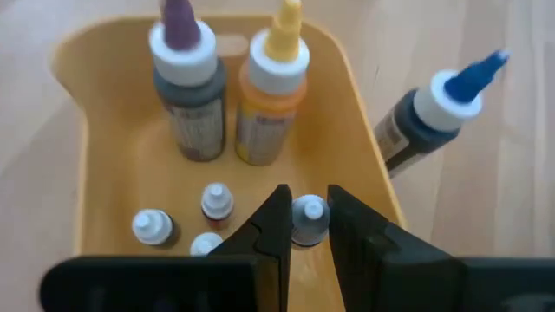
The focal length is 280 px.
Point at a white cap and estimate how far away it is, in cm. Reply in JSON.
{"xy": [187, 68], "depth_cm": 11.8}
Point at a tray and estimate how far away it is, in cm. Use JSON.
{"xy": [137, 173], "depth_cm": 18.7}
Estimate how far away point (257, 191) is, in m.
0.196
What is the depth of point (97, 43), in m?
0.142
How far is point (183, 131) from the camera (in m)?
0.159
